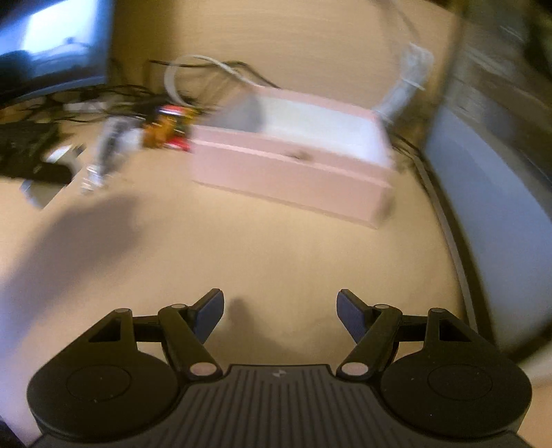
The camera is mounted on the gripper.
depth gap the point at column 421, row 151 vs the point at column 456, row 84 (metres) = 0.090
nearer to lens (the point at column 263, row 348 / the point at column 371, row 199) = point at column 263, row 348
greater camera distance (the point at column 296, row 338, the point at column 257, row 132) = point at column 257, row 132
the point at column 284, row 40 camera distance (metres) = 0.345
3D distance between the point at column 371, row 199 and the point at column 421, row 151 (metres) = 0.196
